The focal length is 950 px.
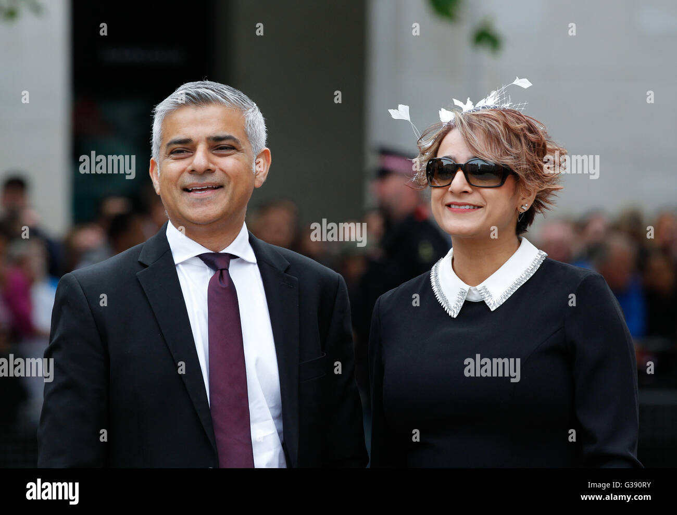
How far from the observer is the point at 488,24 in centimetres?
802

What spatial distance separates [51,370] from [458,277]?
48.7 inches

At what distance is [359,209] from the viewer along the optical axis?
28.7 feet

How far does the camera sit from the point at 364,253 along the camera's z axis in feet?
21.4

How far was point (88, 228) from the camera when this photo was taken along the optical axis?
7.01 metres

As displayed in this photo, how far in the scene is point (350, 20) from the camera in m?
9.16

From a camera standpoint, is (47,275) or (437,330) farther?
(47,275)

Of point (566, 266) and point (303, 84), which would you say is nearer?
point (566, 266)

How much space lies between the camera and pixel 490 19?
27.6 feet

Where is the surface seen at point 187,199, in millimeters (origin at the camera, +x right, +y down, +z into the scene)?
(-446, -171, 2805)

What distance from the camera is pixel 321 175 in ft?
29.5

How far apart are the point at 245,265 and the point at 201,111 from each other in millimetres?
488

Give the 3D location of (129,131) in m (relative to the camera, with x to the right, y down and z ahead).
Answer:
(-2.24, -1.35, 10.19)

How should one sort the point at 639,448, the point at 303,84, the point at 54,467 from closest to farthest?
the point at 54,467
the point at 639,448
the point at 303,84

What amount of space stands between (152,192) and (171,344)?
444 cm

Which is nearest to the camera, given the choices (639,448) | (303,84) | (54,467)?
(54,467)

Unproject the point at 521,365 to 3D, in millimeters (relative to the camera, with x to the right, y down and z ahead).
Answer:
(521, 309, 2709)

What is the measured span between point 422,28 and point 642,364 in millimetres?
3905

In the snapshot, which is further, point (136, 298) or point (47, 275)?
point (47, 275)

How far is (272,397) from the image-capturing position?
2.79m

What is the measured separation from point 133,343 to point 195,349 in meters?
0.18

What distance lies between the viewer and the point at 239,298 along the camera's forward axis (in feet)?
9.37

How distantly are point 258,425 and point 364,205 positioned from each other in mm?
5976
